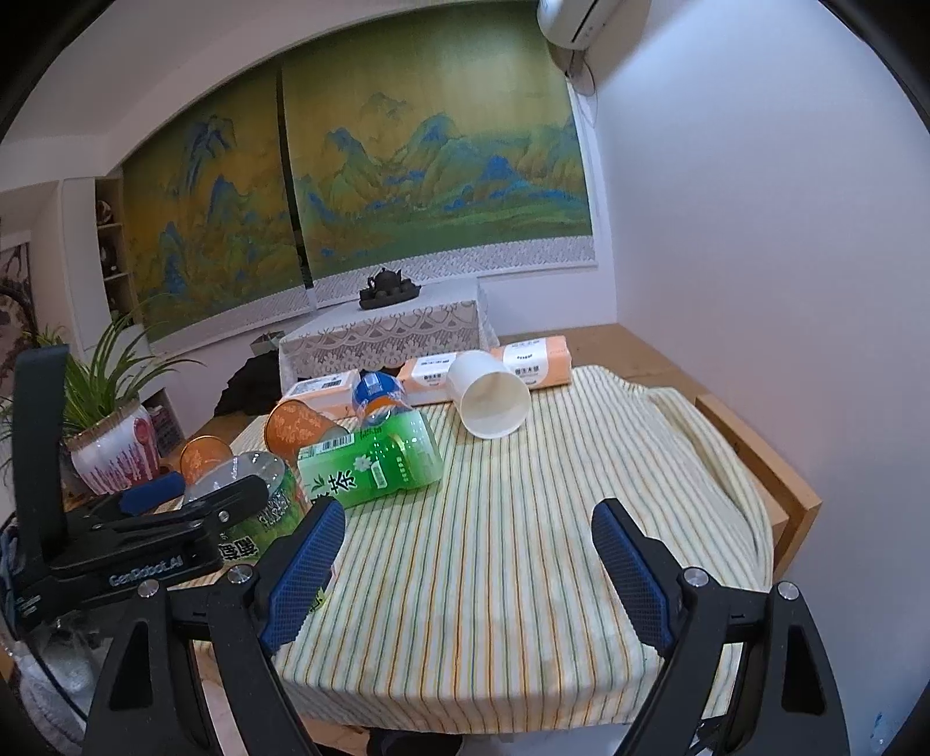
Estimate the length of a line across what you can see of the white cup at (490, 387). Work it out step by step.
Actual size ≈ 6.9 cm
Opposite edges: (462, 421), (507, 369)
Size in pixels = √((507 - 462)² + (421 - 369)²) = 69 px
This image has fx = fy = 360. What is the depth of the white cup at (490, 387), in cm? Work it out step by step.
Depth = focal length · actual size / size in pixels = 360 · 6.9 / 69 = 36.0 cm
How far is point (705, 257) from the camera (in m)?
0.857
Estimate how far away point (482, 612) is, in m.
0.195
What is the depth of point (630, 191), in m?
1.231
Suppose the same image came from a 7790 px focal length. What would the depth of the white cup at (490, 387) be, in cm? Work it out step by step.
Depth = focal length · actual size / size in pixels = 7790 · 6.9 / 69 = 779.0 cm
